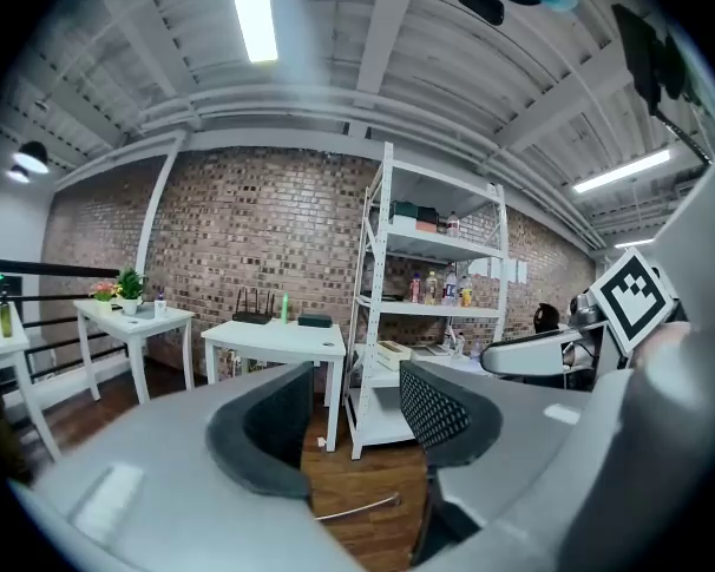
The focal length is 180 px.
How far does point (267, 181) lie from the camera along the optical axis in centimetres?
136.8

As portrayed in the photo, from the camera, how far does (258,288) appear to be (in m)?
1.383

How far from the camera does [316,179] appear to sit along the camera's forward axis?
4.753 ft

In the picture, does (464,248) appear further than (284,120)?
No

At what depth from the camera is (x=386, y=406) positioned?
4.133ft

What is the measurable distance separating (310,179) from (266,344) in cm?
141.1

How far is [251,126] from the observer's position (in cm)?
129.0

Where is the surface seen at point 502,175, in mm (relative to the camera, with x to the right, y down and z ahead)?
(1716, -1291, 1527)

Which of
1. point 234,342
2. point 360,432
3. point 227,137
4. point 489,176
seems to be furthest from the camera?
point 489,176

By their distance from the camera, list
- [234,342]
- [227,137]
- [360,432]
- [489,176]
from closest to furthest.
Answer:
1. [234,342]
2. [360,432]
3. [227,137]
4. [489,176]

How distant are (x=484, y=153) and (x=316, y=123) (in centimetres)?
180.5

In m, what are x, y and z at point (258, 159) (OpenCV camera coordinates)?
(-0.948, -1.200, 1.341)

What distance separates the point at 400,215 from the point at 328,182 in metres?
0.913

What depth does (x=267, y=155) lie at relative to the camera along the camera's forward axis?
1353mm

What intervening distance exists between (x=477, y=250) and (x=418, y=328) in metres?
0.910

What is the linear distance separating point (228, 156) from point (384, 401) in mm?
2699

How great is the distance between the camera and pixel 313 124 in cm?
140.4

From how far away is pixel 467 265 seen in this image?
5.562 ft

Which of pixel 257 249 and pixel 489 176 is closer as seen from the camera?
pixel 257 249

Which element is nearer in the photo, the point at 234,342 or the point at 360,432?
the point at 234,342

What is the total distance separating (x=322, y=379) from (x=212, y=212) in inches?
71.33

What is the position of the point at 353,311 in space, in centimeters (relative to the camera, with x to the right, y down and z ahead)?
(-3.4, 21.6, 146.7)

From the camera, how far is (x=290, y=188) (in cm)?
141.0
